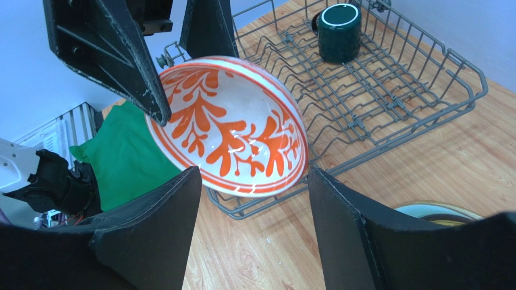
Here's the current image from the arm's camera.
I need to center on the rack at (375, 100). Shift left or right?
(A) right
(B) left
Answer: (A)
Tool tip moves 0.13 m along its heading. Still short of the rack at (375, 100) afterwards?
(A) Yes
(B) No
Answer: (A)
